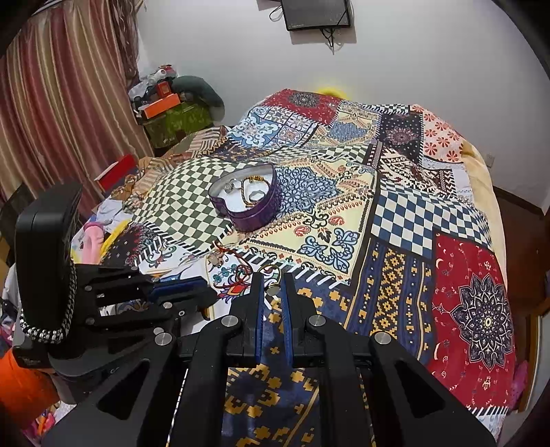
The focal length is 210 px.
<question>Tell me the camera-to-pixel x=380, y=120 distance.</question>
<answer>549 millimeters</answer>
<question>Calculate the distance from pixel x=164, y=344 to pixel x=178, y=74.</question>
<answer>2167 millimeters</answer>
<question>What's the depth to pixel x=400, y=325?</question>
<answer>141 millimeters</answer>
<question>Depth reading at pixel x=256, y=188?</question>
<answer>285 millimeters</answer>
